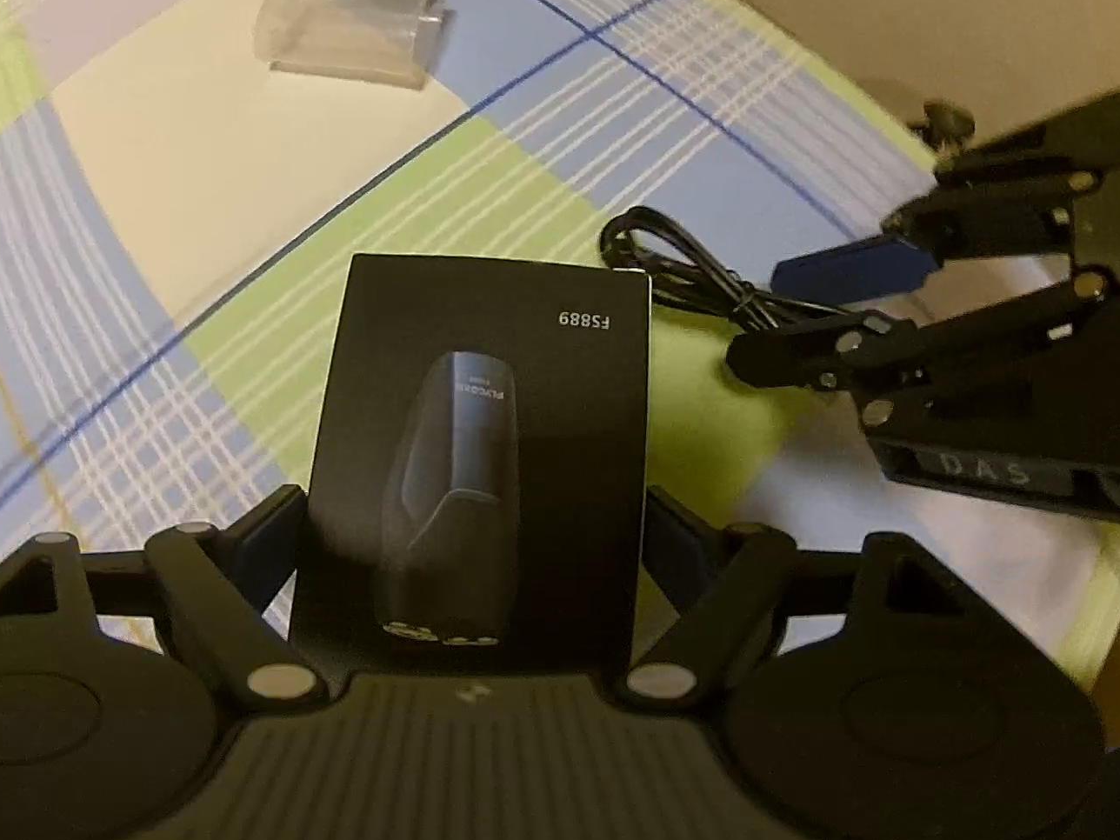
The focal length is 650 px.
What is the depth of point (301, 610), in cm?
13.0
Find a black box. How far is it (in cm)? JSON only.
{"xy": [472, 538], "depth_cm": 13.2}
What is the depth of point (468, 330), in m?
0.155
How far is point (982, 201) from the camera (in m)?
0.131
